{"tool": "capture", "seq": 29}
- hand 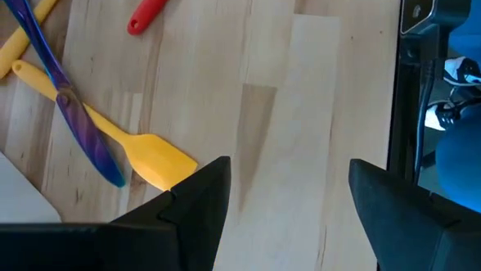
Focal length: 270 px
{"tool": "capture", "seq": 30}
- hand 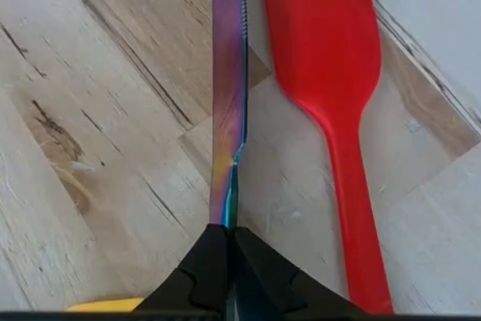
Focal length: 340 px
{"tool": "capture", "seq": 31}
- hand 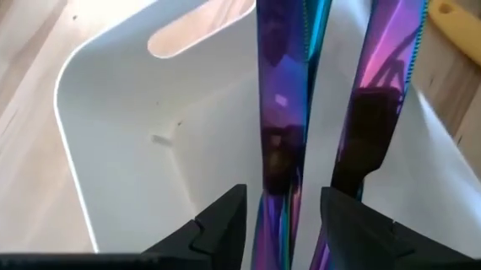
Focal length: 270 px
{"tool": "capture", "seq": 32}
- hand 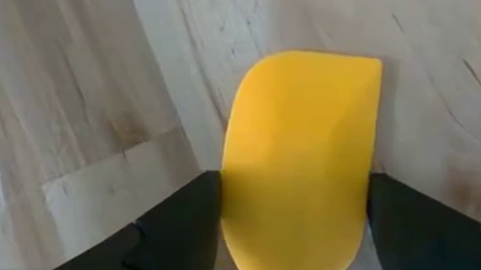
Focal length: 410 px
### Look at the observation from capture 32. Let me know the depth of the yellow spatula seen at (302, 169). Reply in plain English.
Depth: 0.094 m.

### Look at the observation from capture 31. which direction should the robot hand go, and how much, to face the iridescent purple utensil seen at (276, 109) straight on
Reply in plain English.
Approximately 0.003 m left and 0.035 m up.

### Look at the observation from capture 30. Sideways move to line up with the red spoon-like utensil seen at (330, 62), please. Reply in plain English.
Something like 0.034 m right.

